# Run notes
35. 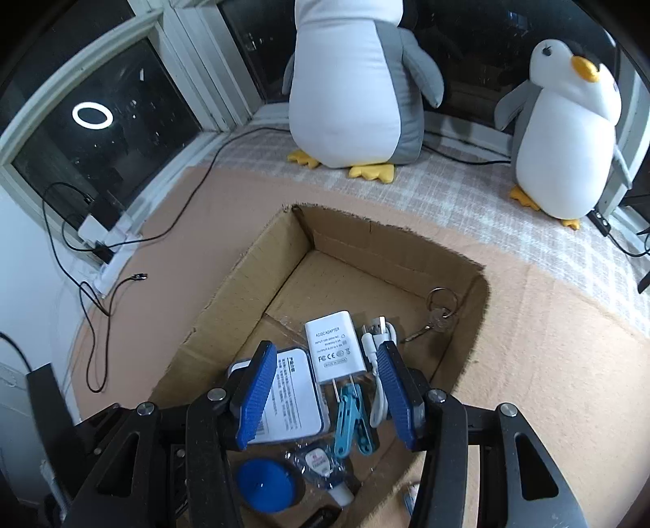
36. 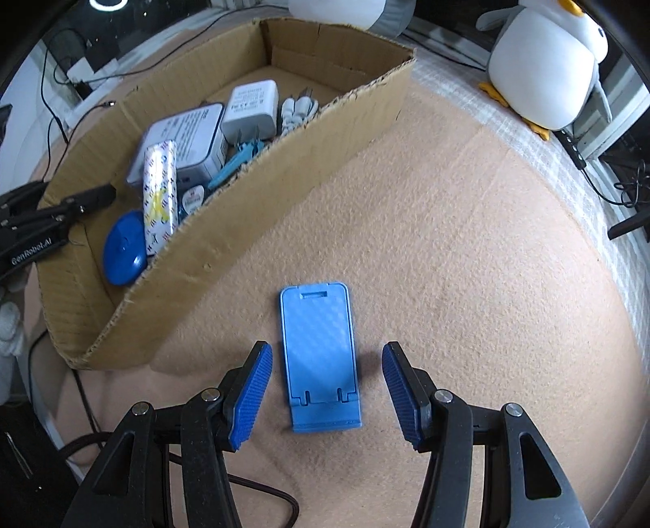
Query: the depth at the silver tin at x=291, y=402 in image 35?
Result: Its depth is about 16.0 cm.
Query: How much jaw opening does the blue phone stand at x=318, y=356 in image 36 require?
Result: Close to 3.7 cm.
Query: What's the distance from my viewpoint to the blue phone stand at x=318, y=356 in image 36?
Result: Close to 12.4 cm.
